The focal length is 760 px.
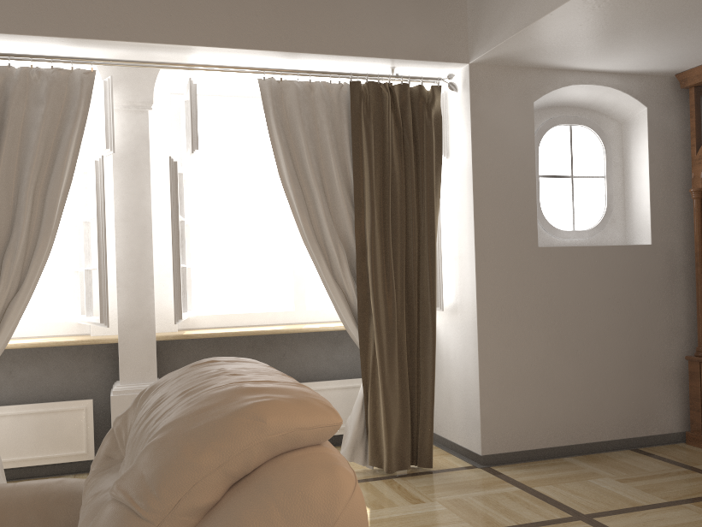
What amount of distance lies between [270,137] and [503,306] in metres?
1.63

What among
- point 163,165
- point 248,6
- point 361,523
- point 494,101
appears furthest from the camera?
point 163,165

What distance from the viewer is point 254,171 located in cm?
498

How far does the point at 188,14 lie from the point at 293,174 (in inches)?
38.0

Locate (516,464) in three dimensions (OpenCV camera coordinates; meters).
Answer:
(0.95, 1.15, 4.31)

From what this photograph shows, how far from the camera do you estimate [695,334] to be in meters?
4.75

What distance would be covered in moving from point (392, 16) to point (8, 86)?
79.1 inches

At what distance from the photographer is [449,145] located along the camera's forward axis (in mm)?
4617

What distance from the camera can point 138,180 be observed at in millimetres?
4314

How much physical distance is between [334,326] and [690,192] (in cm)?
241

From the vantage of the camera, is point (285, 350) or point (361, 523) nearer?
point (361, 523)

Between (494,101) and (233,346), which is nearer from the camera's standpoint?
(494,101)

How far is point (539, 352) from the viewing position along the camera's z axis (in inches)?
174

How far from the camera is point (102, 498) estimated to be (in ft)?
5.54

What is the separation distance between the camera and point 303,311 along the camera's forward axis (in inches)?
199

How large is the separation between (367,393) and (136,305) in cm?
138

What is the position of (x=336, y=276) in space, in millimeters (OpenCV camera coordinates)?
(-81, 75, 4288)

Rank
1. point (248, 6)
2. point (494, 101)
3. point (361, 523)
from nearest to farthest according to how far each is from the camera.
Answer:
point (361, 523)
point (248, 6)
point (494, 101)

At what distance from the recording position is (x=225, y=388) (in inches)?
60.7

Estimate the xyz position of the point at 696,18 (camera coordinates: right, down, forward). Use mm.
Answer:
(1669, -1183, 3627)

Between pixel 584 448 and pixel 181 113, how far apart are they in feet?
10.6

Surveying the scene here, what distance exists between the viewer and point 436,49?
14.0 ft

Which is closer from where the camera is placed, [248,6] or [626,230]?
[248,6]
